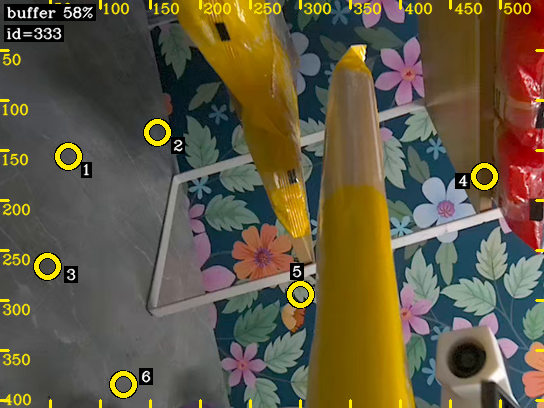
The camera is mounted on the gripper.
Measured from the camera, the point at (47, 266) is 14 inches away.
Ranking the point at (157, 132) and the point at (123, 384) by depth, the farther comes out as the point at (157, 132).
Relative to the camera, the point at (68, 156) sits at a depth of 16 inches.
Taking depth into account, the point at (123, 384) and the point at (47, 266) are 4 inches apart.
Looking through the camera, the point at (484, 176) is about 14 inches away.
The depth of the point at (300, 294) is 26 inches.
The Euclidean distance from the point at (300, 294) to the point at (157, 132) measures 10 inches.
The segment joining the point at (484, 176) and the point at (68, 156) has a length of 13 inches.
